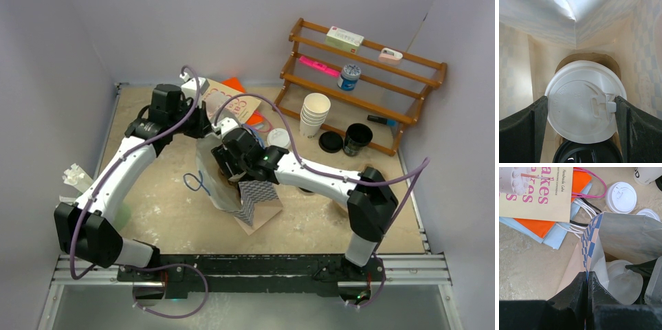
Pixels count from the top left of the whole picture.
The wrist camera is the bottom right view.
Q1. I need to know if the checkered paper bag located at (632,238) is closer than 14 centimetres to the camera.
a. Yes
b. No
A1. b

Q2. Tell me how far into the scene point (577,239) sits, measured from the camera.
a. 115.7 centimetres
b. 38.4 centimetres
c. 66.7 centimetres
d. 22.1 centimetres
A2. b

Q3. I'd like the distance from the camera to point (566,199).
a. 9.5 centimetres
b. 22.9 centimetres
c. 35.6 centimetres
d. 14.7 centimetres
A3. c

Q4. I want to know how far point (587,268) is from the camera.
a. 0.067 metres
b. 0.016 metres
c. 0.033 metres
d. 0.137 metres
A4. d

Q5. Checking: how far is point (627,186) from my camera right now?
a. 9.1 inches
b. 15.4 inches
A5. b

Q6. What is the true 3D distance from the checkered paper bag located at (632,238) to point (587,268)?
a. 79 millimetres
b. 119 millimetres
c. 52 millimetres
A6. a

